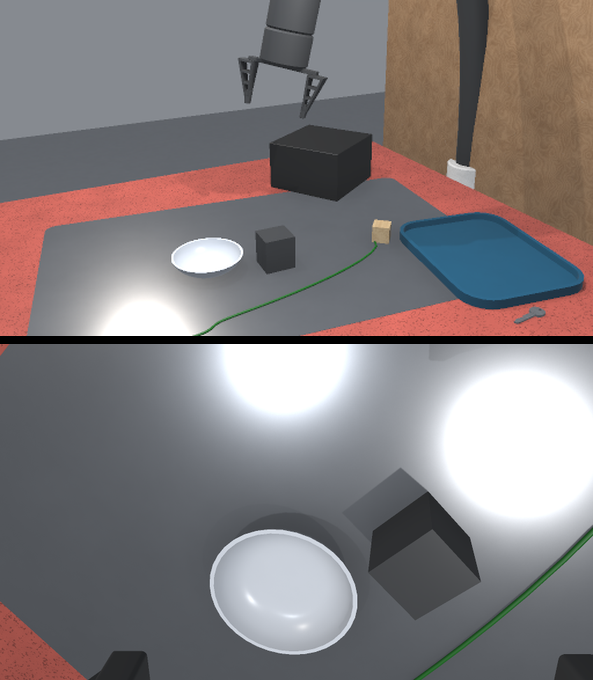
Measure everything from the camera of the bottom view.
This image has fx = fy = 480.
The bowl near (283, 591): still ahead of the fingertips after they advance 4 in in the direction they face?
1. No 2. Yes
2. Yes

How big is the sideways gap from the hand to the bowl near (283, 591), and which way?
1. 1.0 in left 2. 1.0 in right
1. 1.0 in left

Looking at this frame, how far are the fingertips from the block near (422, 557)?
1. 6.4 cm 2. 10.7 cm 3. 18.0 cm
3. 18.0 cm

